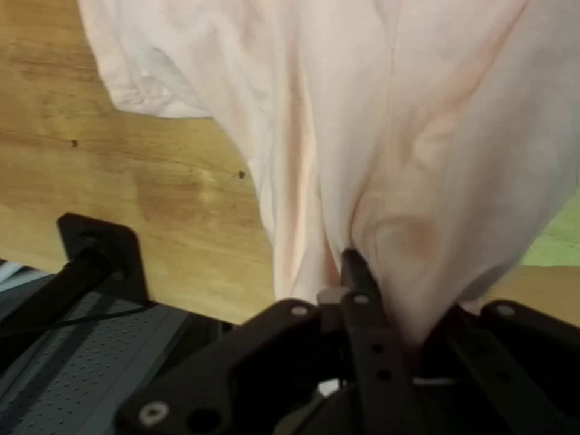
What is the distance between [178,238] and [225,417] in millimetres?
288

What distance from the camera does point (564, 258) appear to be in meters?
0.255

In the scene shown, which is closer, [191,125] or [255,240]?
[191,125]

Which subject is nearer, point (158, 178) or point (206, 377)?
point (206, 377)

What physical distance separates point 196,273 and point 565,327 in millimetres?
303

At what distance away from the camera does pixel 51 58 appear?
1.020 ft

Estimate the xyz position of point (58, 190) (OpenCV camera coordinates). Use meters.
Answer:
(-0.197, -0.023, 0.378)

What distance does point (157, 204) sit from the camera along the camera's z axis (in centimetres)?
34.9

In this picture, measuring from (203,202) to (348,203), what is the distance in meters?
0.191

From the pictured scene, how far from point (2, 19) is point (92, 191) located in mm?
134

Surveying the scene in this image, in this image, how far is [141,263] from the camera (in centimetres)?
39.1

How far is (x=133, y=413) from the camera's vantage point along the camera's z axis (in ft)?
0.275

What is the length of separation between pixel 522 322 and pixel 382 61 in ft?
0.342

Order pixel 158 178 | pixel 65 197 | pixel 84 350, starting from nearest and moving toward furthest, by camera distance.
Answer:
pixel 158 178
pixel 65 197
pixel 84 350

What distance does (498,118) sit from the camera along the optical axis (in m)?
0.139

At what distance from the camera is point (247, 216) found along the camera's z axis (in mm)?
327

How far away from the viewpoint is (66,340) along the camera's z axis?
1.023 meters

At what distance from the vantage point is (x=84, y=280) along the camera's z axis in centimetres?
36.7

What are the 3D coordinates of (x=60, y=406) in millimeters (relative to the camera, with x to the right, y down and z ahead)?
(-490, 405, 945)

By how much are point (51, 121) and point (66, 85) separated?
0.126ft

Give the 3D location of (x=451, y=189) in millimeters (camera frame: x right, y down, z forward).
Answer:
(50, -9, 138)

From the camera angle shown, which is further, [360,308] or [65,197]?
[65,197]

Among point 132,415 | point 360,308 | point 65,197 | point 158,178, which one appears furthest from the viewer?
point 65,197
